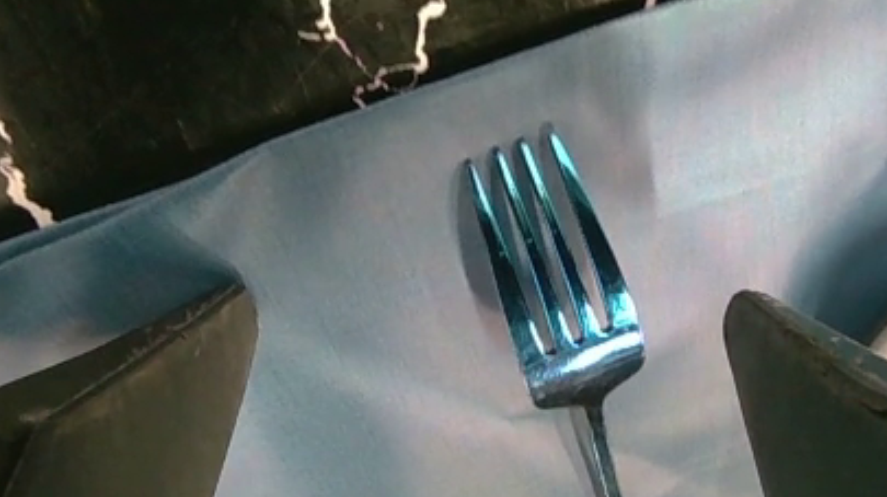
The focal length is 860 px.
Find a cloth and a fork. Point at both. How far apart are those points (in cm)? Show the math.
Cloth: pixel (828, 134), depth ≈ 16.8 cm
Fork: pixel (570, 373), depth ≈ 16.1 cm
Difference across the image ≈ 6.9 cm
Depth difference = 16.8 − 16.1 = 0.7 cm
Straight-line distance = √(difference across the image² + depth difference²) = √(6.9² + 0.7²) = 6.9 cm
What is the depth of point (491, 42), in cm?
13.5
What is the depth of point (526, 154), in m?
0.149
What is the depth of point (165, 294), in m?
0.143
